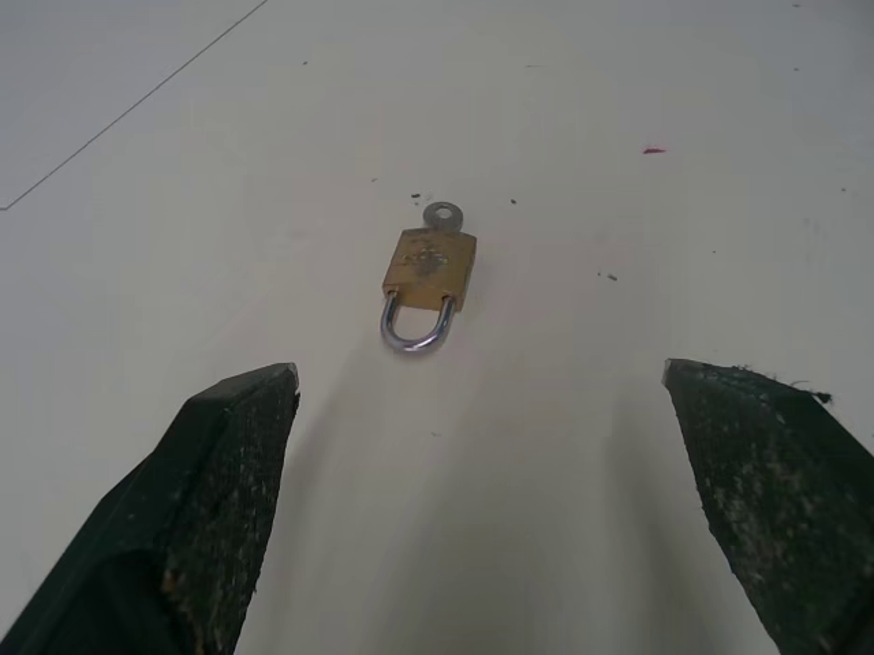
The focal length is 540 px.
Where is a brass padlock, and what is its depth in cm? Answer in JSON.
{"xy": [432, 259], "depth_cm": 15.7}
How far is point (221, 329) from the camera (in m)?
0.16
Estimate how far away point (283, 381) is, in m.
0.10
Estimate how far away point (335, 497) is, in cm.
12.9
